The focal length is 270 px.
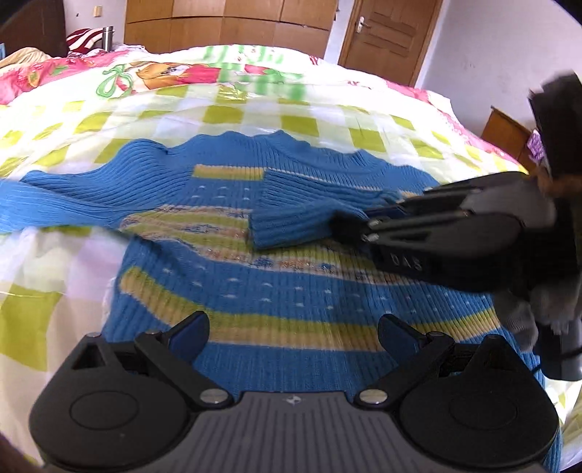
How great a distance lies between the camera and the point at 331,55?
213.6cm

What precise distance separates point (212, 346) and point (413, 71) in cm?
324.0

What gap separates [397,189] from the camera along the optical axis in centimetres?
29.9

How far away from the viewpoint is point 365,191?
0.257m

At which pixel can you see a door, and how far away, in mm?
[385, 32], 1936 mm

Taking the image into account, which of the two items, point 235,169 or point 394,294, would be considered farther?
point 235,169

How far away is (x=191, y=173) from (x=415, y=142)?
14.82 inches

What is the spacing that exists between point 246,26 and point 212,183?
6.842 feet

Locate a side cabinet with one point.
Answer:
(505,131)

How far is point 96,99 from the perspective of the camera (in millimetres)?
358

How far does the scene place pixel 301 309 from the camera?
16.9cm

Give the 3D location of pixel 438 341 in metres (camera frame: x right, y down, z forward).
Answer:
(0.053, 0.032, 0.085)

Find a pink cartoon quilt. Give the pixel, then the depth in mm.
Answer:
(163, 73), 434 mm

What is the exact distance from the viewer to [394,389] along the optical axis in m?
0.062

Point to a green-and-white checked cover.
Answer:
(254, 108)

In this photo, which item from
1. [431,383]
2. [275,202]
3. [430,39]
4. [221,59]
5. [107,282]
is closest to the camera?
[431,383]

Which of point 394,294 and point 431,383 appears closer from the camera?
point 431,383

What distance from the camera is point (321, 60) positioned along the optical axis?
0.899 meters

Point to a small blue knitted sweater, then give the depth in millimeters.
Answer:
(276, 284), 178 millimeters

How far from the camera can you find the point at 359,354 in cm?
15.2

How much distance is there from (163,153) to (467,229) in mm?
263

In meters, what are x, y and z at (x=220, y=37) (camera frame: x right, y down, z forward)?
(-0.552, -1.643, 1.527)
